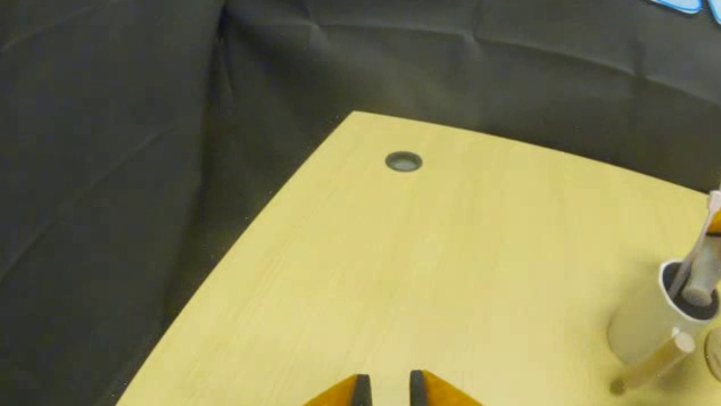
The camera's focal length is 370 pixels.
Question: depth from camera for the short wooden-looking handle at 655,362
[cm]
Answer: Looks like 19.4 cm.

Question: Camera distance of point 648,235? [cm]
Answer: It's roughly 38.8 cm from the lens.

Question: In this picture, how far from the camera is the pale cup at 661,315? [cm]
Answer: It's about 21.4 cm away.

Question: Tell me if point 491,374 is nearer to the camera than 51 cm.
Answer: yes

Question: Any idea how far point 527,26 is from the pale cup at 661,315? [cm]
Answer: roughly 60.3 cm

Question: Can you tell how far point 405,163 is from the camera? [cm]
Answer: Estimated at 53.7 cm.

